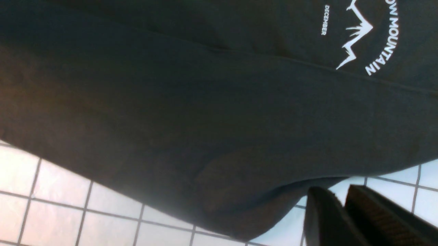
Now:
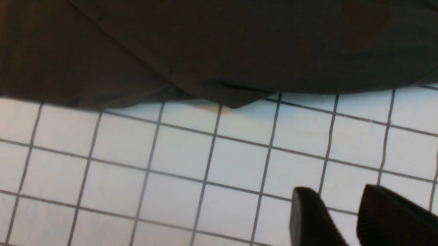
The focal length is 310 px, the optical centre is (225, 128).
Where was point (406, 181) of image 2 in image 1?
[390, 185]
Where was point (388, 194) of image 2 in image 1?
on the gripper
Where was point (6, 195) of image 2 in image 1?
[18, 198]
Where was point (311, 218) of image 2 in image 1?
on the gripper
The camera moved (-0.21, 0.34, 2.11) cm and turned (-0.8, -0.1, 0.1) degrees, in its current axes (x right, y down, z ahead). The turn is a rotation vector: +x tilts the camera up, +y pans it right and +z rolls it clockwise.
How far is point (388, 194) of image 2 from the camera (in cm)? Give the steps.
Match in image 1: it moves with the camera, so can't triangulate
Depth by eye ≈ 9.9 cm
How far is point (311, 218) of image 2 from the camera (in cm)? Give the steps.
Match in image 1: it moves with the camera, so can't triangulate
Depth by eye ≈ 8.8 cm
